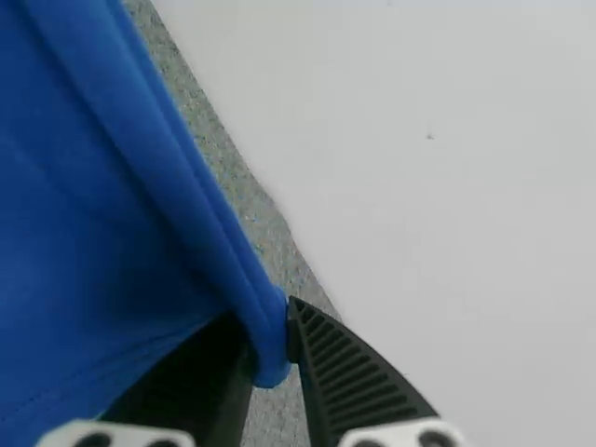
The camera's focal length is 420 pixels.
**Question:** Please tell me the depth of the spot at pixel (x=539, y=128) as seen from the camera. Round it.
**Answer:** around 29cm

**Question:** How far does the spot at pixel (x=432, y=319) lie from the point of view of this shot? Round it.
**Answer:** around 40cm

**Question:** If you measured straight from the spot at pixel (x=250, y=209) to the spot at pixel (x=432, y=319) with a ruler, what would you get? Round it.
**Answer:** around 21cm

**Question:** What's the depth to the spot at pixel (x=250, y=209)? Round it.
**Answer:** around 31cm

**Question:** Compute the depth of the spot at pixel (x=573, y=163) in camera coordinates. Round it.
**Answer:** around 30cm

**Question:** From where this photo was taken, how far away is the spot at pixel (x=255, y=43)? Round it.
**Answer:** around 30cm

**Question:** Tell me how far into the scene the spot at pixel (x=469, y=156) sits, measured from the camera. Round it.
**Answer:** around 32cm

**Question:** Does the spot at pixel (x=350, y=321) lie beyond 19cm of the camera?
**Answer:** yes

